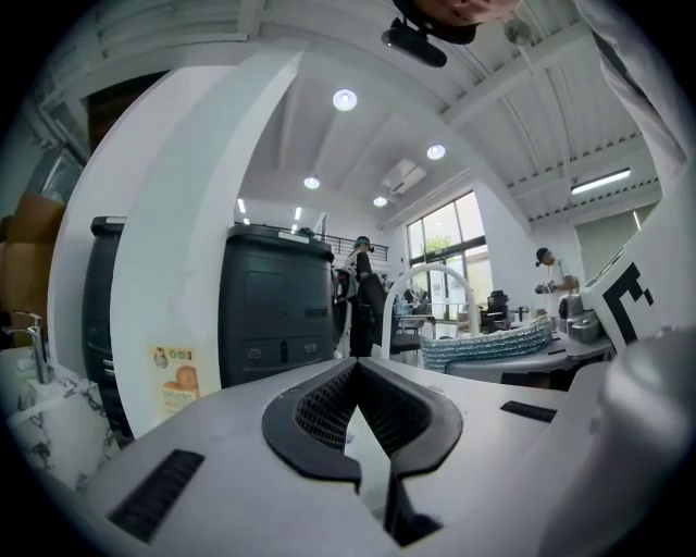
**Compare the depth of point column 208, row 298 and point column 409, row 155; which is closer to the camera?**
point column 208, row 298

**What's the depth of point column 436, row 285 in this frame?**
roughly 5.16 metres

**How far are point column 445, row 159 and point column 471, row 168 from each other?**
roughly 1.11 metres

